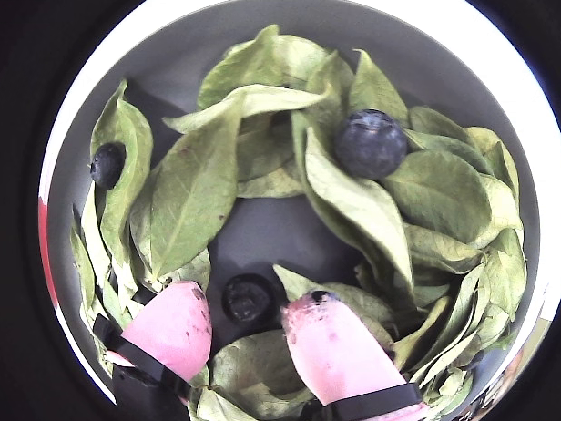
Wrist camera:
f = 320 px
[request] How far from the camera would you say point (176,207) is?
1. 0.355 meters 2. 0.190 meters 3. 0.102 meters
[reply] 3
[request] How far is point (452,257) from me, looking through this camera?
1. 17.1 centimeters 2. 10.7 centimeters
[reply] 2
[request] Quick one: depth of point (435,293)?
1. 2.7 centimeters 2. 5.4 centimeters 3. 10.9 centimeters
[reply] 3
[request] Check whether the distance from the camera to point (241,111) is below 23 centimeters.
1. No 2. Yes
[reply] 2
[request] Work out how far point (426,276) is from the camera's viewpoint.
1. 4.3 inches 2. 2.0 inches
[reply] 1
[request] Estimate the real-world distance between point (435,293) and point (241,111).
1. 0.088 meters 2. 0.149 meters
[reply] 1
